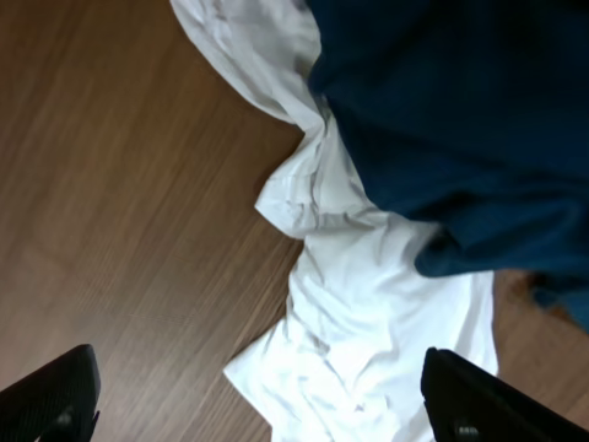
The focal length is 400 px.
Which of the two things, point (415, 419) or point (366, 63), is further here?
point (415, 419)

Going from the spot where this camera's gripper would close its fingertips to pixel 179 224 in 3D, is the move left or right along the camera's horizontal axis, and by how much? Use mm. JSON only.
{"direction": "left", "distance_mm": 95}

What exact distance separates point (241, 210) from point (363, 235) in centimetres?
10.6

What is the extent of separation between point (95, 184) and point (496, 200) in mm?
324

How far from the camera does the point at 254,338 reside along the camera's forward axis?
1.150 feet

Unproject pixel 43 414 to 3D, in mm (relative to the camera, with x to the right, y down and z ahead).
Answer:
(-45, 35, 68)

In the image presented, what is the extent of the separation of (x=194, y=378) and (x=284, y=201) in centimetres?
18.4

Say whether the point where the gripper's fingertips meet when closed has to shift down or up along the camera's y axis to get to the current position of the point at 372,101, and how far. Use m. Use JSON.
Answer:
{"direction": "up", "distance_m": 0.116}

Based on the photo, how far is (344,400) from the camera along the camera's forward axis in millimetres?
344

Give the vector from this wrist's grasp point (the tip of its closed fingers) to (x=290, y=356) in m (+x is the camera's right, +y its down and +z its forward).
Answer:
(0.002, 0.083, 0.250)

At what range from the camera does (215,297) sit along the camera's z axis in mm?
349

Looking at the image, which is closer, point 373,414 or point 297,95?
point 297,95

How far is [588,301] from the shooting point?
30.1 centimetres

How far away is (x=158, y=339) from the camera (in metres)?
0.36

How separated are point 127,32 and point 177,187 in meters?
0.14

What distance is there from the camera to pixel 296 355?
34.4 cm

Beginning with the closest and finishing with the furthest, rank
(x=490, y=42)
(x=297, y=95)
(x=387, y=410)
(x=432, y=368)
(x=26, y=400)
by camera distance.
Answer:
(x=26, y=400) → (x=432, y=368) → (x=490, y=42) → (x=297, y=95) → (x=387, y=410)

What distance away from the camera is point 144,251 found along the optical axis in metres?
0.35

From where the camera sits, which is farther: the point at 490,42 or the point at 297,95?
the point at 297,95

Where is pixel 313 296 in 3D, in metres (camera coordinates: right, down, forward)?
(0.014, 0.059, 0.314)

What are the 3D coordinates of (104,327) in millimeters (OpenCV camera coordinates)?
(-179, 100, 363)

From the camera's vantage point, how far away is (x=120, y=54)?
333mm

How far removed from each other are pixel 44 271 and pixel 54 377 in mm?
351

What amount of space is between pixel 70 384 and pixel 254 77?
0.29m

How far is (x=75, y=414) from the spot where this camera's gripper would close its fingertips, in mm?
42

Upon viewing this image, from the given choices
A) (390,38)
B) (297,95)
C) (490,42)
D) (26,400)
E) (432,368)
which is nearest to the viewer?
(26,400)

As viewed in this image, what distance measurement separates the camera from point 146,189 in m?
0.34
